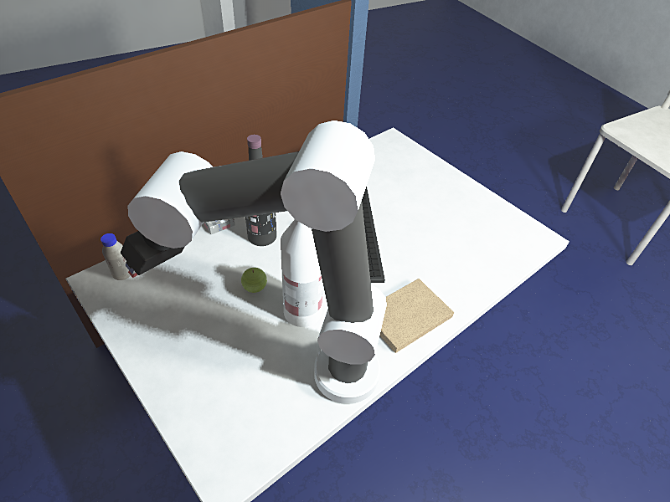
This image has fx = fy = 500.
the box seen at 412,315 observed depth (inches) = 44.1
distance from camera to the bottle seen at 301,276 (inches) = 38.6
farther object (the spot at pixel 379,366 | the spot at pixel 232,43) = spot at pixel 232,43
